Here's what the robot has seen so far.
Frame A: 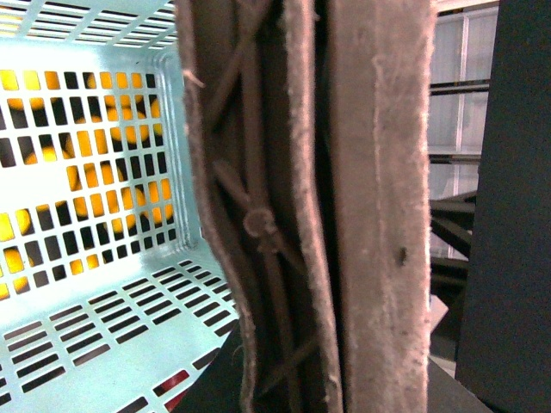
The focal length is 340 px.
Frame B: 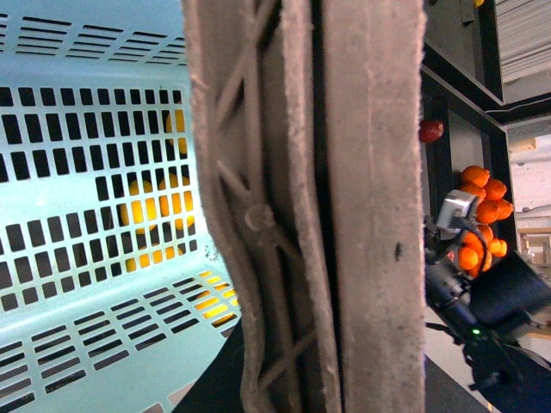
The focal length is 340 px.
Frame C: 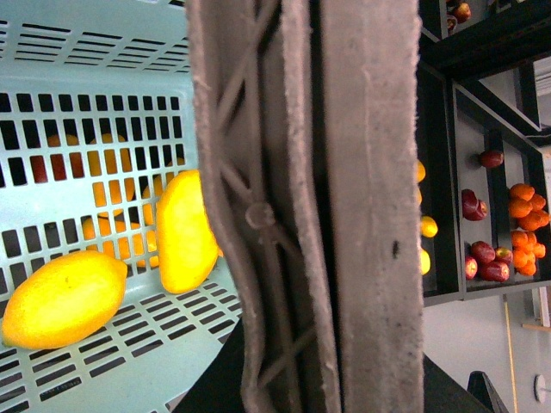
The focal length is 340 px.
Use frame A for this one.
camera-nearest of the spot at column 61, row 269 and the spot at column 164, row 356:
The spot at column 164, row 356.
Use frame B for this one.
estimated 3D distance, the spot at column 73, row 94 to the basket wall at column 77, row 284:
0.16 metres.
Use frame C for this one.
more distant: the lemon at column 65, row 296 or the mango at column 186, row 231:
The mango.
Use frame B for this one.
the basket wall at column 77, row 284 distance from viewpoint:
0.30 metres.
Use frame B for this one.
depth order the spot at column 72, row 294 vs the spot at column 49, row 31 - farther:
The spot at column 72, row 294.
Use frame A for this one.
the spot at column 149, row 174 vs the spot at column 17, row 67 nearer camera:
The spot at column 17, row 67.
